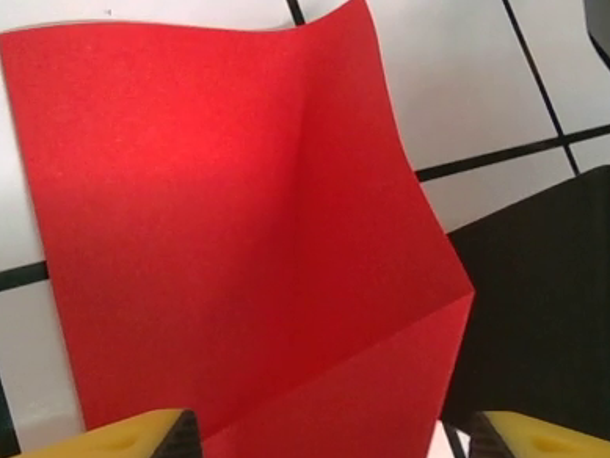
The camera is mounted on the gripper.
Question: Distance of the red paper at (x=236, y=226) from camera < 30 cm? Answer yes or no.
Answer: Yes.

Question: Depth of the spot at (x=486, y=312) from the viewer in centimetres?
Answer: 12

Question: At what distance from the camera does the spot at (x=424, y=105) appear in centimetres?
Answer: 20

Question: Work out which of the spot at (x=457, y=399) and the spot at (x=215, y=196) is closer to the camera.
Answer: spot at (x=457, y=399)

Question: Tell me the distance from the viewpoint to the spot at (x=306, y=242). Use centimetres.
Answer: 15

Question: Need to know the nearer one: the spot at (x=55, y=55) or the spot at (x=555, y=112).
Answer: spot at (x=55, y=55)

